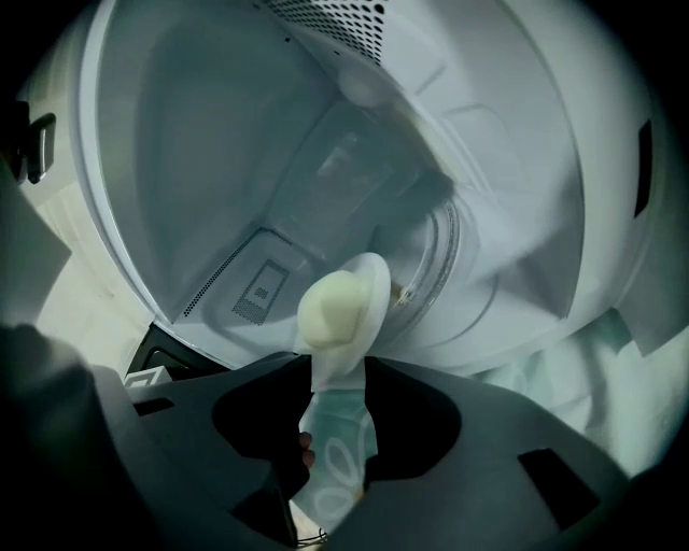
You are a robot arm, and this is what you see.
Depth difference? point column 333, row 239 vs. point column 224, row 366. Answer in metres. Number only. Answer: 0.150
How far from point column 204, row 279 is point column 193, row 300? Answer in metres. Number only. Answer: 0.035
Check whether the distance from the camera to point column 193, row 300 exceeds 0.09 meters. Answer yes or no. Answer: Yes
farther from camera: point column 399, row 341 or point column 310, row 213? Answer: point column 310, row 213
Is point column 200, row 290 in excess of 0.4 meters from the lens? Answer yes or no. Answer: No
Estimate depth: point column 204, row 279. Answer in metres. Number only. Answer: 0.194
